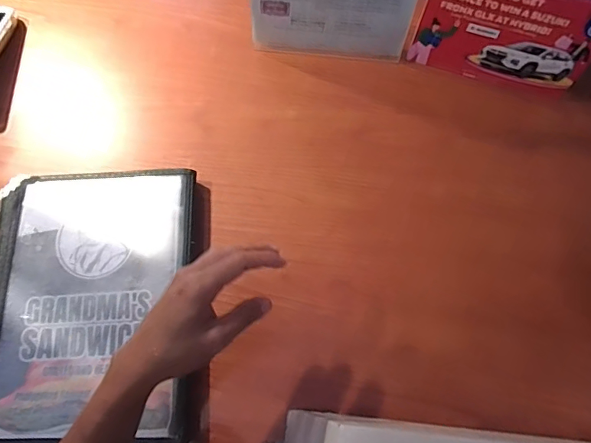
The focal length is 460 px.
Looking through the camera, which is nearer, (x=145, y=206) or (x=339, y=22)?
(x=145, y=206)

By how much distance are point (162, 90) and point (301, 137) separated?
0.716 ft

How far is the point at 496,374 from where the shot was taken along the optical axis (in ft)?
1.741

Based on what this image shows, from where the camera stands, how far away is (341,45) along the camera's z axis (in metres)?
0.661

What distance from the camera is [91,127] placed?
63.7 centimetres

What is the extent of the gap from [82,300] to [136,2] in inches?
18.12

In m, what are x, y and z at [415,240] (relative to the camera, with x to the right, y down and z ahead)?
(0.147, 0.024, 0.576)

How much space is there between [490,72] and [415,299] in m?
0.335

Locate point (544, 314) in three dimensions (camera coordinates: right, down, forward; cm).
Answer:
(27.9, 10.5, 53.1)

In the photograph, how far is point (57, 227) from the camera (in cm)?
56.0

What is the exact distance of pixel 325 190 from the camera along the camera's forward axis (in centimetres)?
60.1

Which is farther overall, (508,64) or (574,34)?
(508,64)

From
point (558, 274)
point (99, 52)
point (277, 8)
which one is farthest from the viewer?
point (99, 52)

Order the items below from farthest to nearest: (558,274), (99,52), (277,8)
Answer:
1. (99,52)
2. (277,8)
3. (558,274)

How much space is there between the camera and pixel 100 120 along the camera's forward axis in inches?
25.19

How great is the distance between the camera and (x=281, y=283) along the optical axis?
1.827ft

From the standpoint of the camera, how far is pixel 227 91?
65.8cm

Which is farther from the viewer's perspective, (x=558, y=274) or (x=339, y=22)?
(x=339, y=22)

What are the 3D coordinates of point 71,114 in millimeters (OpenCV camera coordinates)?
(-317, -153, 642)

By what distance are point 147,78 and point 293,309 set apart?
40.3 cm

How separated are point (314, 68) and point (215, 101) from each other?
149mm

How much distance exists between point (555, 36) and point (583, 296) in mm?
306

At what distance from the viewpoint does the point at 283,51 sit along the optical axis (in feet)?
2.197
